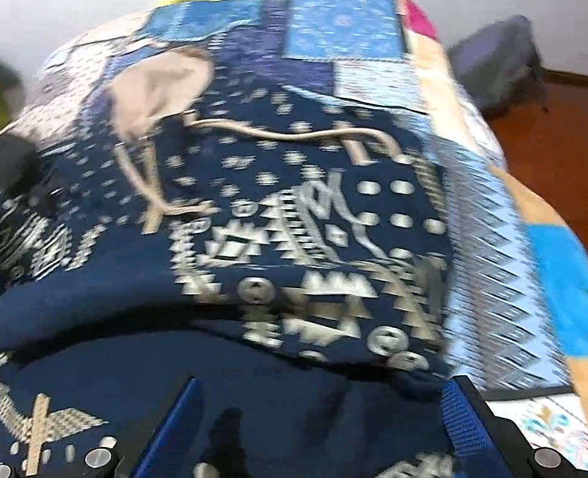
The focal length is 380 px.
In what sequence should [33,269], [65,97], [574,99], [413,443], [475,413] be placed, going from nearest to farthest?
[475,413], [413,443], [33,269], [65,97], [574,99]

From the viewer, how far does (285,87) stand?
10.90 inches

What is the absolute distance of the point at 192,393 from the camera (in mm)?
97

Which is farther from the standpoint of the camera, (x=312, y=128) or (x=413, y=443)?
(x=312, y=128)

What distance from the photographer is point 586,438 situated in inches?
4.67

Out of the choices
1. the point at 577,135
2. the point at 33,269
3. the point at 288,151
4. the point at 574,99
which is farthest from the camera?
the point at 574,99

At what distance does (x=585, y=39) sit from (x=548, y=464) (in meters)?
1.996

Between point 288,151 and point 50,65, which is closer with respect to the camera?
point 288,151

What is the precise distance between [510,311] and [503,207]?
87 mm

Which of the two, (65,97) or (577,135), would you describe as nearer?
(65,97)

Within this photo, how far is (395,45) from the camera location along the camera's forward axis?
1.834ft

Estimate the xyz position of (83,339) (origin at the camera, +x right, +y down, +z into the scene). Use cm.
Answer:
(-11.2, 4.9, 17.0)

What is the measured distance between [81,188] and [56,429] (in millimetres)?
233

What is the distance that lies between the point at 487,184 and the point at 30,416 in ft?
1.110

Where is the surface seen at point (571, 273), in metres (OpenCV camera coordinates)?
(0.188, 0.018, 0.204)

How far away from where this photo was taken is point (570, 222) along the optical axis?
878 mm

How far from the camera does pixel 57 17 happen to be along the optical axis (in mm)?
1114

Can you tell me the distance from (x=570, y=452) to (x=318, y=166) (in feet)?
0.699

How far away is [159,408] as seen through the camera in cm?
8.5

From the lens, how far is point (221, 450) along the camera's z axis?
0.397 ft

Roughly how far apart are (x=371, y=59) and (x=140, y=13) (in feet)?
1.649

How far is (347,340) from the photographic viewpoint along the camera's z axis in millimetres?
136

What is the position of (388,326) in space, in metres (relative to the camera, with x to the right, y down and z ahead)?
(0.035, 0.032, 0.132)
